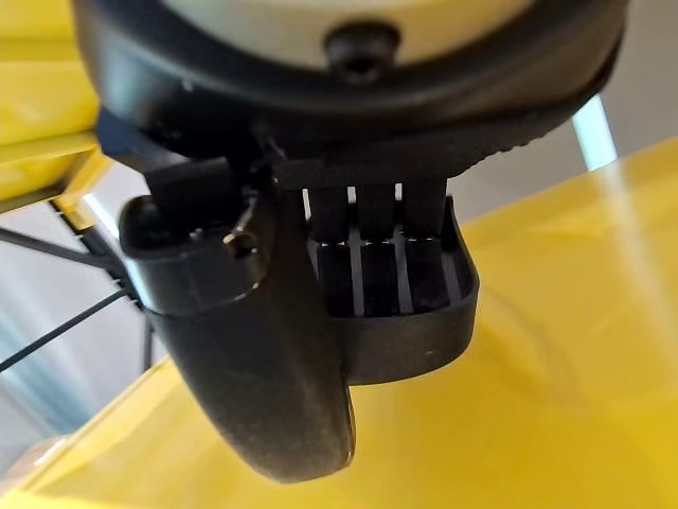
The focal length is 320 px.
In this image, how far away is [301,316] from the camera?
66 mm

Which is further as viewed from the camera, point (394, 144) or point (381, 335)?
point (381, 335)

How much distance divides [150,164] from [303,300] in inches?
1.47

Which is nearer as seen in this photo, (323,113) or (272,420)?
(323,113)

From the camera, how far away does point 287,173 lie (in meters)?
0.06

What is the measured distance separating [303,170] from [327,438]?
6.7 cm

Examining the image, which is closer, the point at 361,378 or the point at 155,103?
the point at 155,103

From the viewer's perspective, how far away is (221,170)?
0.172 ft

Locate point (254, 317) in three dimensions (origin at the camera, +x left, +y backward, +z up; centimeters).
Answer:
(1.5, -5.9, -1.0)

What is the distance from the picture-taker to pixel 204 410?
7.1cm

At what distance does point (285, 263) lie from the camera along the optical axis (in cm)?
6.2

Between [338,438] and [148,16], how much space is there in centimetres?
9.5

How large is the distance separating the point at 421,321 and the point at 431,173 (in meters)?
0.04

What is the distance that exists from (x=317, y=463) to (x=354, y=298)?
0.05 metres

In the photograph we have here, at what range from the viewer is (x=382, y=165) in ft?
0.20

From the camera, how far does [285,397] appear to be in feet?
0.23

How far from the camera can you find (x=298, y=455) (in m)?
0.08

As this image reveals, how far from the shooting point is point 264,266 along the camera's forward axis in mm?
57

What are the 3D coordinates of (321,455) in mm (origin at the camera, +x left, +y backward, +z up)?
(4, -84, -51)

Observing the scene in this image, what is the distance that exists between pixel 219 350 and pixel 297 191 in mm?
38

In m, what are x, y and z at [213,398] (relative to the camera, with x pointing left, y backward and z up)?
(0.026, -0.068, -0.029)
